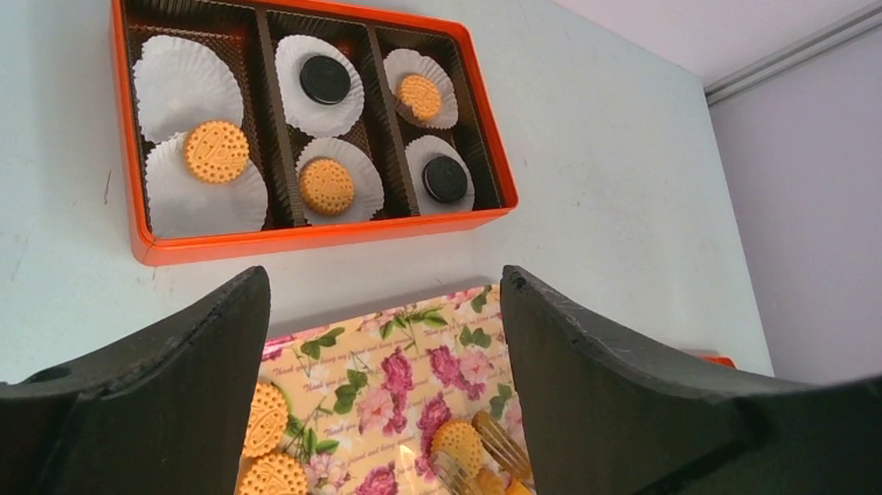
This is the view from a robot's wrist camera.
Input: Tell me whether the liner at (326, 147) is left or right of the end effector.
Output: Pretty sure it's left.
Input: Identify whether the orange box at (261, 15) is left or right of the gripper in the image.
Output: The orange box at (261, 15)? left.
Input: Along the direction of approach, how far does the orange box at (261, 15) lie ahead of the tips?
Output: Approximately 30.0 cm.
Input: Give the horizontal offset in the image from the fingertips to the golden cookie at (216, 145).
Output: 12.6 cm to the left.
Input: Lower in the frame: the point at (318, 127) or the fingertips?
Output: The fingertips are lower in the frame.
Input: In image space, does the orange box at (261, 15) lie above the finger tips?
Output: Yes.
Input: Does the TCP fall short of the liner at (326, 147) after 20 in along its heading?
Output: No.
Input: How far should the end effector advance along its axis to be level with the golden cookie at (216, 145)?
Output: I'd say 19.7 cm.
